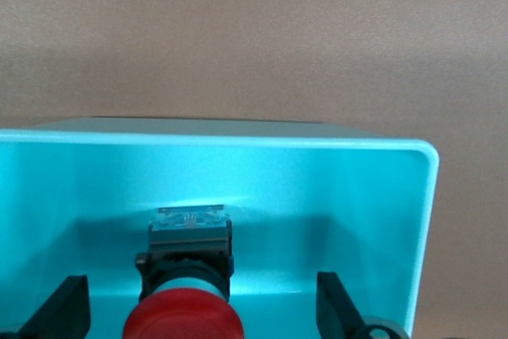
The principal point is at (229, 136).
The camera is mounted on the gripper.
**Question:** Tell me the x, y, z offset in centimeters from the gripper's fingertips to the red button, along camera axes x right, y down, z forward.
**Answer:** (-0.3, -0.3, -4.6)

